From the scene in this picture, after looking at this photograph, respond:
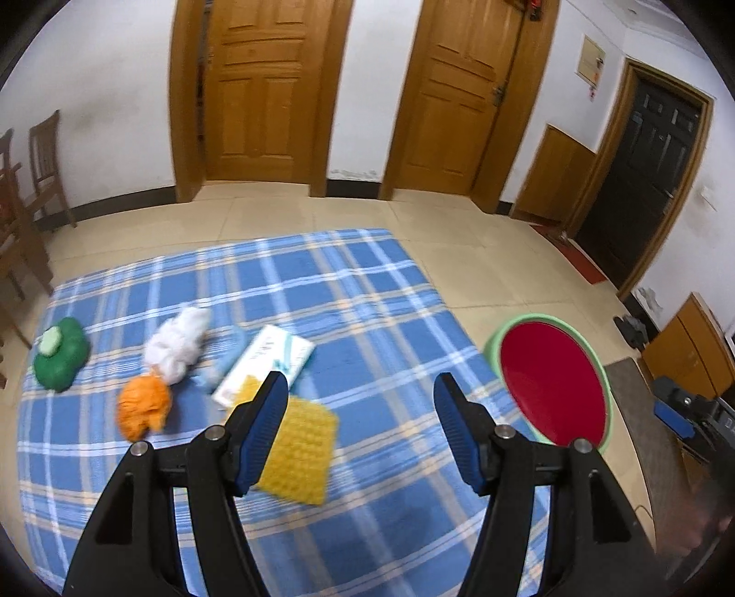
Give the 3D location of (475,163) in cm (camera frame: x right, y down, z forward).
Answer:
(90.4, -113.7, 196.3)

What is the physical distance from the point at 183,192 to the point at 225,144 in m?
0.434

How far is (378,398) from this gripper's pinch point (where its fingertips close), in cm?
11.8

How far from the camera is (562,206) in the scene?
2028 mm

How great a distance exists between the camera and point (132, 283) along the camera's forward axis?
27.8cm

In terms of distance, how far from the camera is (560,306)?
1345mm

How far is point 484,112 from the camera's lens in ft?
5.362

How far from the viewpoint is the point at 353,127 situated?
4.617 ft

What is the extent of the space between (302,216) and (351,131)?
57.9 cm

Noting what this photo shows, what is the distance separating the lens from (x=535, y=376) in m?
0.435

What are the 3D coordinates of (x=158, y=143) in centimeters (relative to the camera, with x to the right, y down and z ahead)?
(-123.1, -95.8, 114.9)

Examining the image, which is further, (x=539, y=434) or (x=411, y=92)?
(x=411, y=92)

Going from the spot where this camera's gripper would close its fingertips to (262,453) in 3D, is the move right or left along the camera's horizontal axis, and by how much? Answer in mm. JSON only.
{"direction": "left", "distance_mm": 34}

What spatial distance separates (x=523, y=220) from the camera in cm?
212.4

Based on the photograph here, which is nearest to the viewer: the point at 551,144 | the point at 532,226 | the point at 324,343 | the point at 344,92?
the point at 324,343

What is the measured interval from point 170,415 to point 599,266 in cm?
294.7

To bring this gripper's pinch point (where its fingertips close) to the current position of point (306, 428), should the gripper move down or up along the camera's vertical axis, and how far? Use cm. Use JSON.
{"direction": "down", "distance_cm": 5.7}

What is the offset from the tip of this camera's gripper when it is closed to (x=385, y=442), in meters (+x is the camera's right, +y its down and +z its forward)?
(0.017, 0.078, 0.080)

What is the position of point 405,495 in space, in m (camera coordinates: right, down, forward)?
(0.032, 0.147, 0.179)

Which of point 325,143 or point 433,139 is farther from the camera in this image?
point 433,139

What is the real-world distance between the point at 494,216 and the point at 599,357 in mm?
1357

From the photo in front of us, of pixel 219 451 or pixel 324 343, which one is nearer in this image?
pixel 219 451

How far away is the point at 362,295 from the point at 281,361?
0.432ft

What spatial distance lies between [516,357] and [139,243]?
1.713 metres

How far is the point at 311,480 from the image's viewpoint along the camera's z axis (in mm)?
169

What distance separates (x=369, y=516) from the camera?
165 mm

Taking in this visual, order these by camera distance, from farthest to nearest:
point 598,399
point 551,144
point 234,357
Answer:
point 551,144, point 598,399, point 234,357
